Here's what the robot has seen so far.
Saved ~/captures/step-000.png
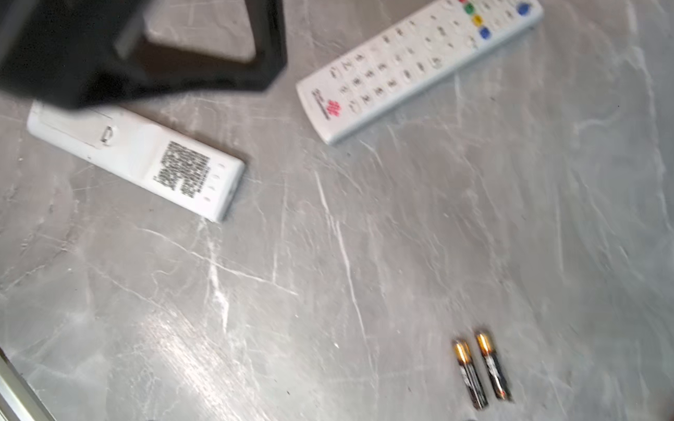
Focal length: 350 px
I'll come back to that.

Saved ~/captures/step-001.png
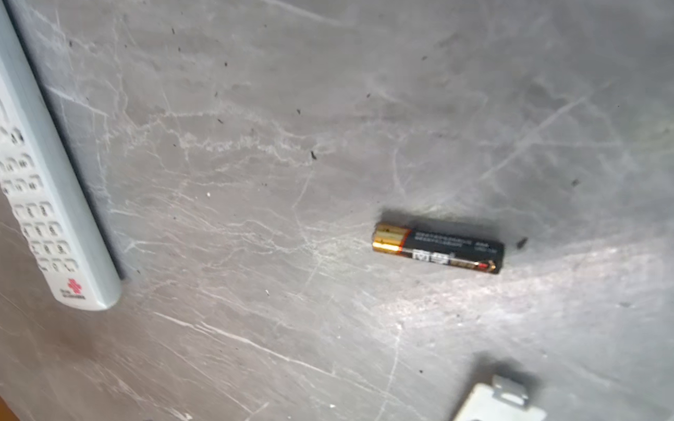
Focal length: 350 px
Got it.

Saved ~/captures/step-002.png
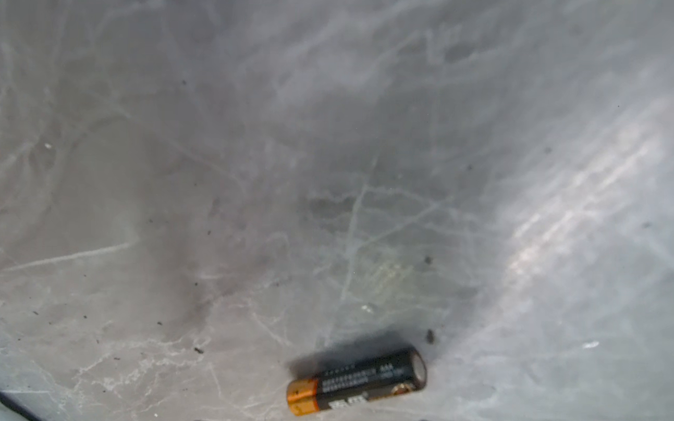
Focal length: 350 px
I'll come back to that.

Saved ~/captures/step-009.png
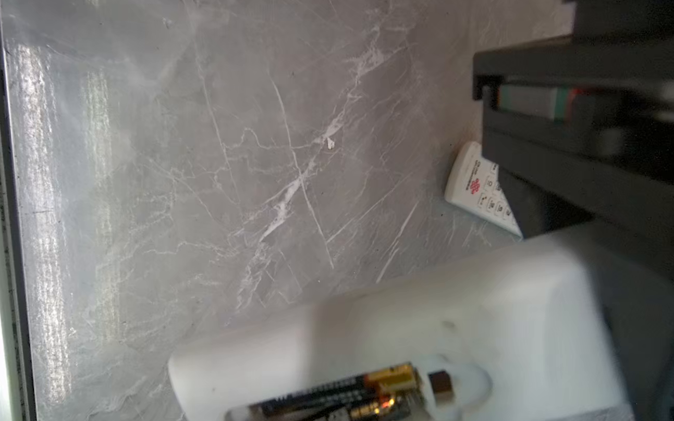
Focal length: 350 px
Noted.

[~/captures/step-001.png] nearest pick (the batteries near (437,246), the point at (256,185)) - The batteries near (437,246).
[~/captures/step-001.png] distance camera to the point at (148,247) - 194 mm.
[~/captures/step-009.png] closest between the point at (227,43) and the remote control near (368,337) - The remote control near (368,337).
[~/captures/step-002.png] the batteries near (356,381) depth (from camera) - 94 mm.
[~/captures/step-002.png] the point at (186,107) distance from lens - 77 mm.
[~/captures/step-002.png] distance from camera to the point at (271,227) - 87 mm.
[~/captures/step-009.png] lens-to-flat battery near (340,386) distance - 88 mm.
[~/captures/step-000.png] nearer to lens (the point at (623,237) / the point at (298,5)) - The point at (623,237).
